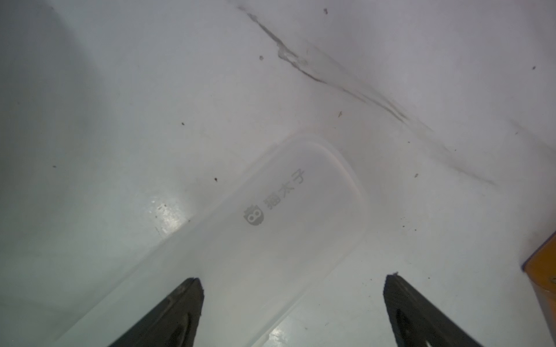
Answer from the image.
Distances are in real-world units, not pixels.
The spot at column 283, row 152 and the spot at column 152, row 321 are 9.3 centimetres apart.
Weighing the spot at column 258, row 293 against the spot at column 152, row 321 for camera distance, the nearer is the spot at column 152, row 321.
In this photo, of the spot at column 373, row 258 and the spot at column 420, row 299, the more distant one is the spot at column 373, row 258.
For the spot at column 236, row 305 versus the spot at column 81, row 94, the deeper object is the spot at column 236, row 305.
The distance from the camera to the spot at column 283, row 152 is 12.3 centimetres.
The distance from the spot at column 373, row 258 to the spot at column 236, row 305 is 10.1 centimetres.
